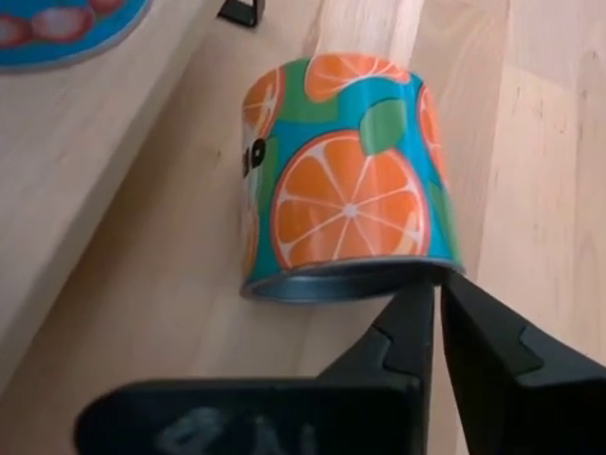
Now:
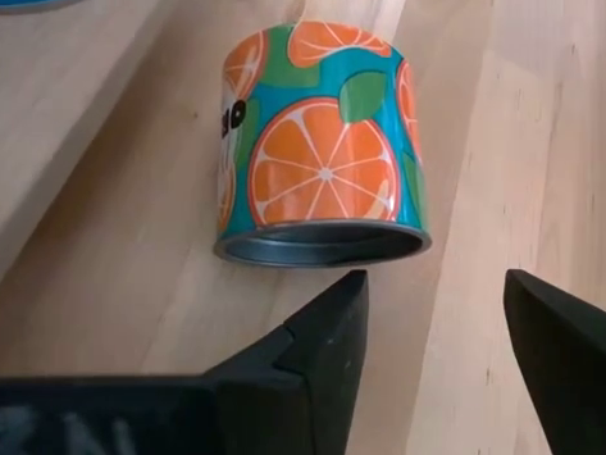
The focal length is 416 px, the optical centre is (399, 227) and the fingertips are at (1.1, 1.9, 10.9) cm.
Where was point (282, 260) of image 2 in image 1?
[312, 297]
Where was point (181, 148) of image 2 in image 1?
[205, 187]
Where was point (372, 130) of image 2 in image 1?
[395, 160]
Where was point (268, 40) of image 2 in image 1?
[285, 76]
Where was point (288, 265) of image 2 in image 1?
[318, 301]
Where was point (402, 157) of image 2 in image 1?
[428, 185]
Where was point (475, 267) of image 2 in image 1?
[510, 292]
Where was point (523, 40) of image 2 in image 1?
[542, 51]
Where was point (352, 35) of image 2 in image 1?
[369, 64]
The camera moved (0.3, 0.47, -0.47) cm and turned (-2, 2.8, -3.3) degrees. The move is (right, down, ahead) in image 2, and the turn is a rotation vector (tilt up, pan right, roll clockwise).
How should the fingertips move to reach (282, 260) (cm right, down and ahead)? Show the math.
Match in image 1: (312, 297)
Lens distortion: small
Corrected for the turn = (312, 297) rotated by (2, -2.8, 3.3) degrees = (288, 277)
Shift in y = 277 - 260 = 17 px
Pixels from centre = 277 - 227 = 50 px
Depth = (focal length * move down - pixels from centre * move ahead) / shift = (416 * 0.47 - 50 * (-0.47)) / 17 = (195.52 - (-23.5)) / 17 = 219.02 / 17 = 12.9 cm
Right of the camera = (x - centre x) * depth / focal length = (282 - 399) * 12.9 / 416 = -3.6 cm
Down from the camera = (y - centre y) * depth / focal length = (260 - 227) * 12.9 / 416 = 1.0 cm
Offset = (right, down, depth) - fingertips = (-3.6, 1.0, 12.9) - (1.1, 1.9, 10.9) = (-4.7, -0.9, 2.0) cm
Between the fingers? no
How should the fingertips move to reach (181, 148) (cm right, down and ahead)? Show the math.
Match in image 1: (205, 187)
Lens distortion: small, but the shift is too small to rely on once the turn is undone
Depth by eye: about 14.5 cm
Right of the camera = (x - centre x) * depth / focal length = (181 - 399) * 14.5 / 416 = -7.6 cm
Down from the camera = (y - centre y) * depth / focal length = (148 - 227) * 14.5 / 416 = -2.8 cm
Offset = (right, down, depth) - fingertips = (-7.6, -2.8, 14.5) - (1.1, 1.9, 10.9) = (-8.7, -4.7, 3.6) cm
Between the fingers? no
